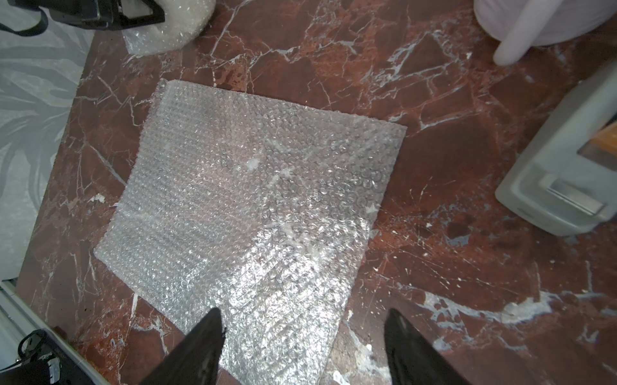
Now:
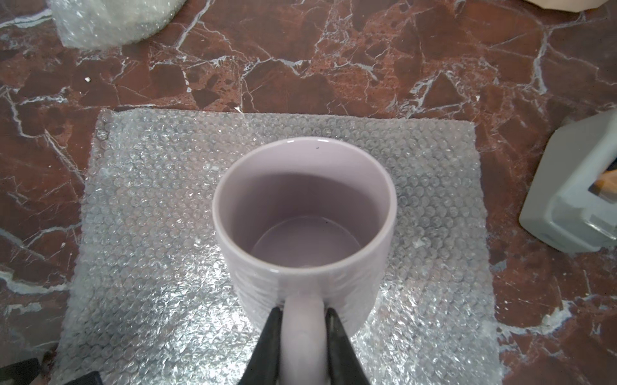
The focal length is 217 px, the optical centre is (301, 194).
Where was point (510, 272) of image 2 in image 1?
[471, 249]
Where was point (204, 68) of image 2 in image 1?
[225, 66]
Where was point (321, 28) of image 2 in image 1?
[312, 14]
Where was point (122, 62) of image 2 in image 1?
[181, 71]
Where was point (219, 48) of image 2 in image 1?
[236, 49]
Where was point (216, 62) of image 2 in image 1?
[233, 60]
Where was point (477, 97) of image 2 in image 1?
[468, 54]
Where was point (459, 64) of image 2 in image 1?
[452, 19]
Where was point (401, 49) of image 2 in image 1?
[386, 17]
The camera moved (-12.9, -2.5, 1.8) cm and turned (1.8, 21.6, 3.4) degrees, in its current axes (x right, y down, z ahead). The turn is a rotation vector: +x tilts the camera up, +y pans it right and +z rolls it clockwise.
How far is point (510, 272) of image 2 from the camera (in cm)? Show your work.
Match in image 1: (471, 249)
Lens distortion: small
With the camera's turn undone = (471, 249) rotated by (-1.8, -21.6, -3.4) degrees = (368, 239)
Shift in x = 368 - 510 = -142 px
Pixels from centre = 368 - 301 = 67 px
Depth = (focal length * move right - pixels from centre * move ahead) / shift = (217 * (-12.9) - 67 * 1.8) / (-142) = (-2799.3 - 120.6) / (-142) = -2919.9 / (-142) = 20.6 cm
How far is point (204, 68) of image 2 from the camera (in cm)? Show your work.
Match in image 1: (225, 66)
Lens distortion: small, but non-square pixels can throw off triangulation
Depth: about 25.2 cm
